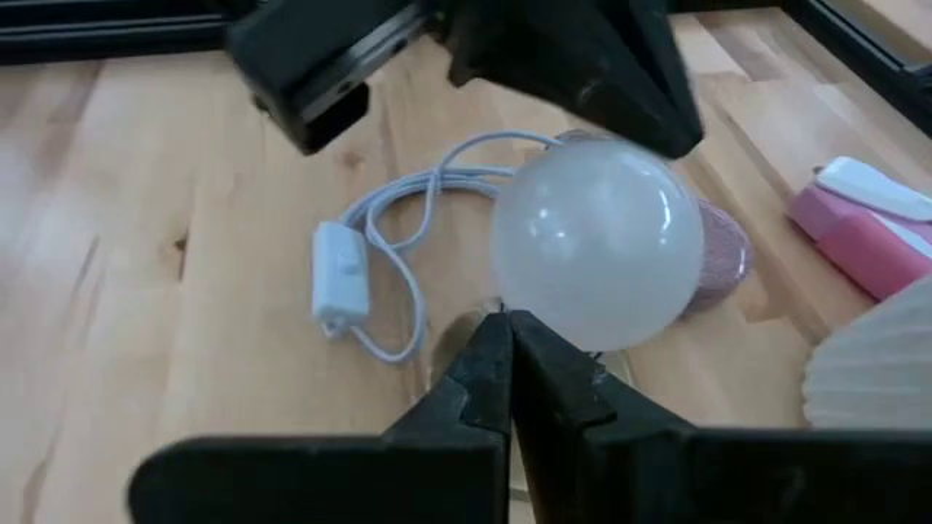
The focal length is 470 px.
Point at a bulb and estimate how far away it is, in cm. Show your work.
Location: (597, 220)
Edge pixels: (505, 186), (690, 294)
Apparent size = √((690 - 505)² + (294 - 186)²) = 214 px
True size ≈ 5.8 cm
Distance = focal length · true size / apparent size = 470 · 5.8 / 214 = 12.7 cm
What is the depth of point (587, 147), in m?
0.136
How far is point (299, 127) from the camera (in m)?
0.124
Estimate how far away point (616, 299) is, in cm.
12.1
